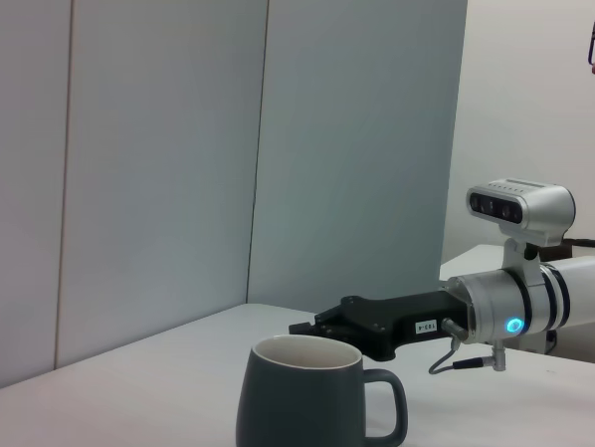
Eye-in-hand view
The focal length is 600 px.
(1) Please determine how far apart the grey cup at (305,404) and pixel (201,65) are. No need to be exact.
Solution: about 52 cm
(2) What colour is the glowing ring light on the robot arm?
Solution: The glowing ring light is blue.
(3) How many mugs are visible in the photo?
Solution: There is one mug visible.
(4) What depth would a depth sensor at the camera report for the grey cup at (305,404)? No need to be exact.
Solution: about 38 cm
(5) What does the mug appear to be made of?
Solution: The mug appears to be made of ceramic.
